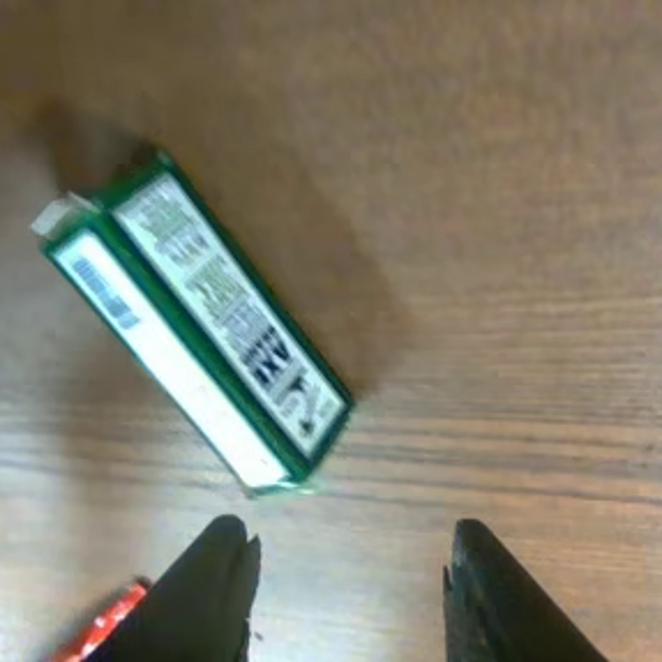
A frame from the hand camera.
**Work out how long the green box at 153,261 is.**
9.5 centimetres

